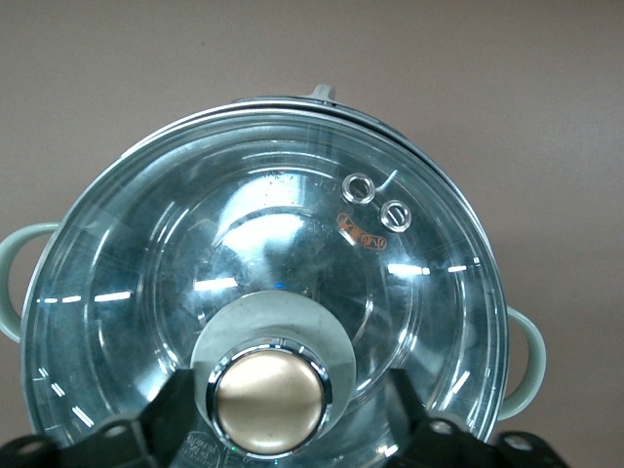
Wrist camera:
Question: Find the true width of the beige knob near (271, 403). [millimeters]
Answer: 38

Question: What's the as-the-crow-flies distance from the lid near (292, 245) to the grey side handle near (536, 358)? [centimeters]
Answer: 16.0

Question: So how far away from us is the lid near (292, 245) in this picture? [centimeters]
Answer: 19.2

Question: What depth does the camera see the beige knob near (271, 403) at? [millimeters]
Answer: 133

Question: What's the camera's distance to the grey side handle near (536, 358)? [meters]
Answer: 0.221

